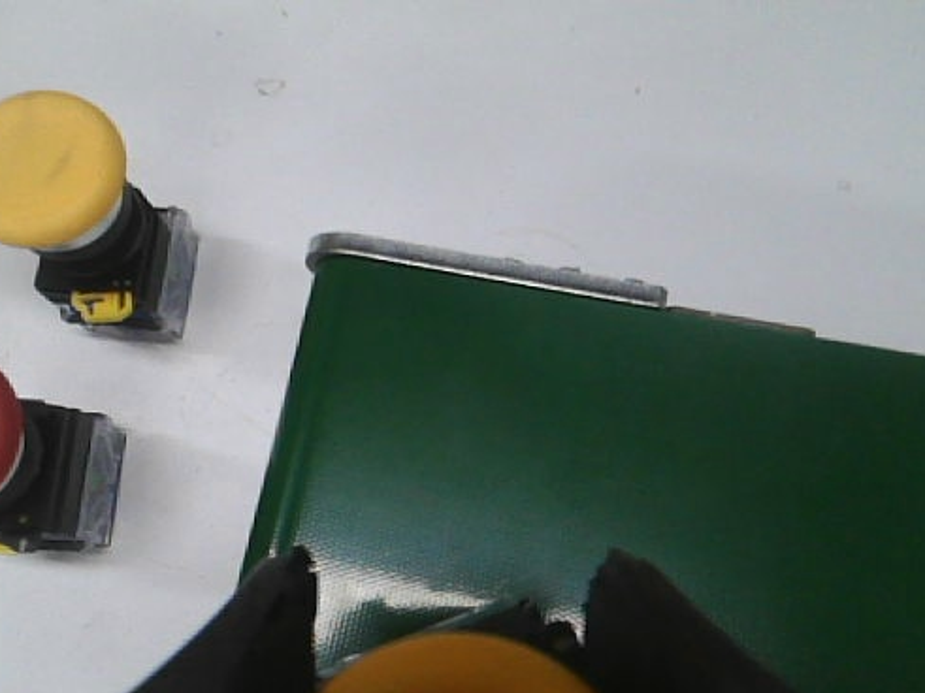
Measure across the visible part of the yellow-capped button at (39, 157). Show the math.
Physical span ≈ 3.7 cm
Endpoints: (39, 91), (39, 247)
Apparent span = 247 - 91 = 156 px
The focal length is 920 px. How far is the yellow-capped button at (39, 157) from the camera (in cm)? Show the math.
Distance from the camera = focal length × physical span / apparent span = 920 × 3.7 / 156 = 21.8 cm
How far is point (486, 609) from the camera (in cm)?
18.4
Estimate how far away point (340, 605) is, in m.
0.19
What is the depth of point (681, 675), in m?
0.09
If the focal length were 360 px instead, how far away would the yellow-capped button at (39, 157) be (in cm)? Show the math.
Distance from the camera = focal length × physical span / apparent span = 360 × 3.7 / 156 = 8.5 cm
